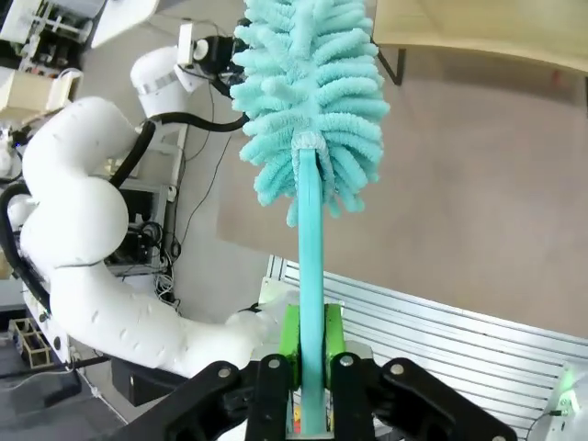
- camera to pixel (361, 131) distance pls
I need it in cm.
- 12.6 cm
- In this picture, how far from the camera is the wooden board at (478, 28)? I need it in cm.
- 36.7 cm
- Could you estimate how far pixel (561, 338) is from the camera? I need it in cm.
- 52.5 cm
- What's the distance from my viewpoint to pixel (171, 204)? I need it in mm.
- 2193 mm
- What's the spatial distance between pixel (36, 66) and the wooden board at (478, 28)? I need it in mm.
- 5100 mm
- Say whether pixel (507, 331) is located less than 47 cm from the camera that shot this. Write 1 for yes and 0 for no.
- 0
